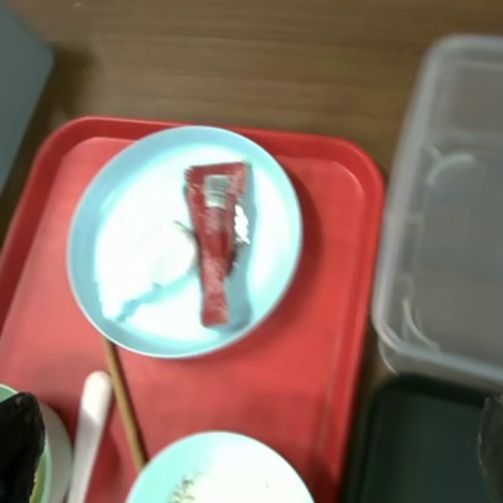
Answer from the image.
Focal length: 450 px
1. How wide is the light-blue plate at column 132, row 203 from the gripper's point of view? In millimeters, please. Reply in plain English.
My estimate is 186 mm.
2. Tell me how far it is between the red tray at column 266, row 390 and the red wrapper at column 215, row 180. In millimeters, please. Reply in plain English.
Around 165 mm.
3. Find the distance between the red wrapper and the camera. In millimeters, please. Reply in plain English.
Around 362 mm.
